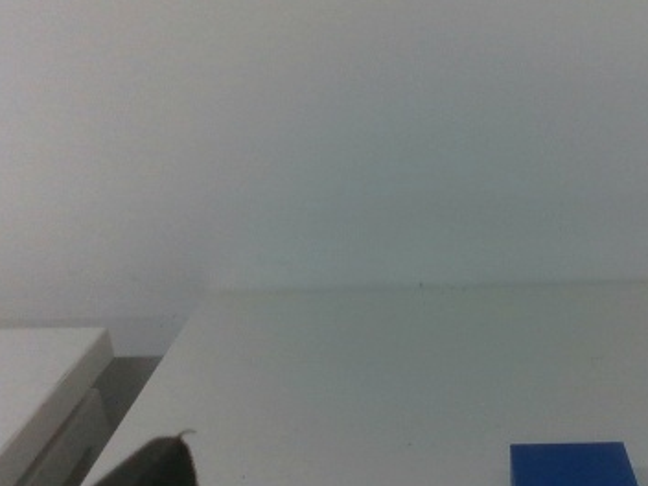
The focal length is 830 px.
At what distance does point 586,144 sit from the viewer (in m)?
0.582

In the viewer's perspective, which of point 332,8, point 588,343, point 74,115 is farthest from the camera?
point 74,115

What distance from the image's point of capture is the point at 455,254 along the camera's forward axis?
62.9 cm

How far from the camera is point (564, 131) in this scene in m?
0.581

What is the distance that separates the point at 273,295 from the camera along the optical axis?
2.148ft

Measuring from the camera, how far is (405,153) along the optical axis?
1.988 feet

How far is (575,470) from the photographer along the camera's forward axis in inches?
12.93

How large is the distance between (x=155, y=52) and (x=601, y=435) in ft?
1.294

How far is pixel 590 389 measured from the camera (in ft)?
1.592

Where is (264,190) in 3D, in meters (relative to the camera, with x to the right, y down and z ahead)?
(-0.044, -0.039, 0.633)

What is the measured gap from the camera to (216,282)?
66.9cm

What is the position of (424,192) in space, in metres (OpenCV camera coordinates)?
(0.074, -0.038, 0.614)

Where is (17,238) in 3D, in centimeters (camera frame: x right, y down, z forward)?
(-23.4, -0.3, 68.0)

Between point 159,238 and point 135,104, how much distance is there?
0.103 meters

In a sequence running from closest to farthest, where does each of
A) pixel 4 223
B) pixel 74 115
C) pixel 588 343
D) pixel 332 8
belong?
pixel 588 343 < pixel 332 8 < pixel 74 115 < pixel 4 223

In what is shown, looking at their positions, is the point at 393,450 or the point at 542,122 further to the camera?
the point at 542,122

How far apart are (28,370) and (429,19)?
1.175 ft

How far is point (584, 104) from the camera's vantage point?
1.875ft

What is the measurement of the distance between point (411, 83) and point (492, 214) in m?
0.113

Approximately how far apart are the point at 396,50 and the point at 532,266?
19.0 centimetres

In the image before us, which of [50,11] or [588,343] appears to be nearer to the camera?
[588,343]

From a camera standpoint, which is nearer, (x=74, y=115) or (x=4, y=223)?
(x=74, y=115)

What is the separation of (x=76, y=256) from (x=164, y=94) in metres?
0.153
